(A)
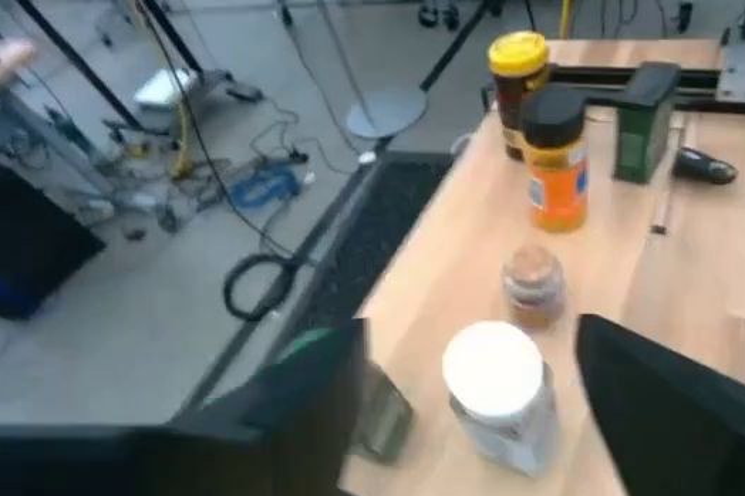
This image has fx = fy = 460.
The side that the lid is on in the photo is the right.
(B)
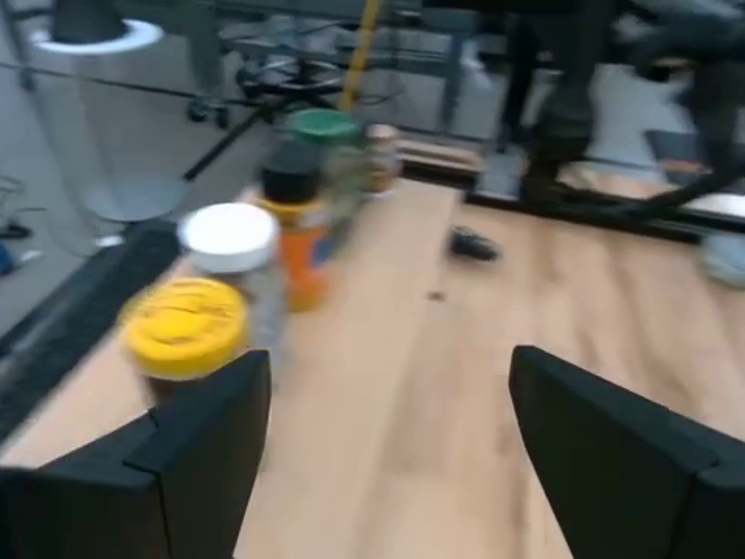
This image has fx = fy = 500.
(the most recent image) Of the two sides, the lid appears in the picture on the left.
